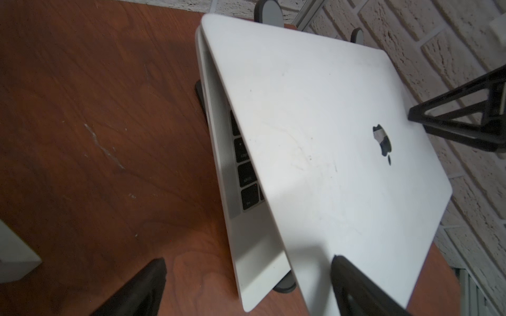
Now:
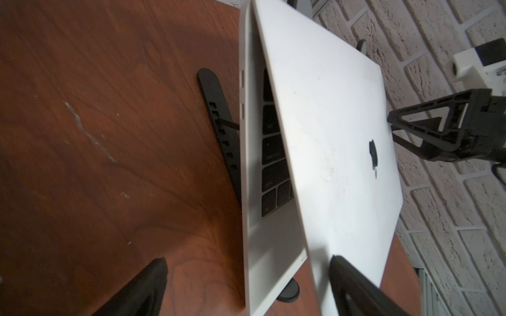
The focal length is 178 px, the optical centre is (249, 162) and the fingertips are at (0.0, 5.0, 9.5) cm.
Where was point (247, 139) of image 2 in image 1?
[218, 141]
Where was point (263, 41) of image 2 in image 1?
[213, 56]
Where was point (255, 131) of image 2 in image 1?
[226, 133]
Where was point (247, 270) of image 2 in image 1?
[234, 262]
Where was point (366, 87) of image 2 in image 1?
[364, 74]
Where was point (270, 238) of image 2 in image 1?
[258, 230]
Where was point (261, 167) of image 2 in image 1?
[236, 165]
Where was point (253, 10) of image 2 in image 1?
[202, 32]
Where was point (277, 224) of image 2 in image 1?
[264, 216]
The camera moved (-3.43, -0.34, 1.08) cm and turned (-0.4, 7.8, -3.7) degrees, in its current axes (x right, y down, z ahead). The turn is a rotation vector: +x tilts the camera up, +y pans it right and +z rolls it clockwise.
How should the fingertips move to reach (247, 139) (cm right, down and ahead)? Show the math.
In image 1: (218, 141)
Lens distortion: small
With the camera's turn undone = (218, 141) rotated by (0.4, -7.8, 3.7) degrees = (194, 136)
Shift in x = 194 - 247 = -53 px
Pixels from centre = 194 - 249 = -55 px
Depth = (focal length * move right - pixels from centre * move ahead) / shift = (178 * (-3.43) - (-55) * 1.08) / (-53) = (-610.54 - (-59.4)) / (-53) = -551.14 / (-53) = 10.4 cm
Right of the camera = (x - centre x) * depth / focal length = (247 - 249) * 10.4 / 178 = -0.1 cm
Down from the camera = (y - centre y) * depth / focal length = (139 - 162) * 10.4 / 178 = -1.3 cm
From the fingertips = (right, down, depth) - fingertips = (-0.1, -1.3, 10.4) - (0.0, 5.0, 9.5) = (-0.1, -6.3, 0.9) cm
Between the fingers? no
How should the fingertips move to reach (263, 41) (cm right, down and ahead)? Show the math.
In image 1: (213, 56)
Lens distortion: small
With the camera's turn undone = (213, 56) rotated by (0.4, -7.8, 3.7) degrees = (194, 48)
Shift in x = 194 - 263 = -69 px
Pixels from centre = 194 - 249 = -55 px
Depth = (focal length * move right - pixels from centre * move ahead) / shift = (178 * (-3.43) - (-55) * 1.08) / (-69) = (-610.54 - (-59.4)) / (-69) = -551.14 / (-69) = 8.0 cm
Right of the camera ~ 0.6 cm
Down from the camera ~ -5.1 cm
From the fingertips = (right, down, depth) - fingertips = (0.6, -5.1, 8.0) - (0.0, 5.0, 9.5) = (0.6, -10.1, -1.5) cm
Between the fingers? no
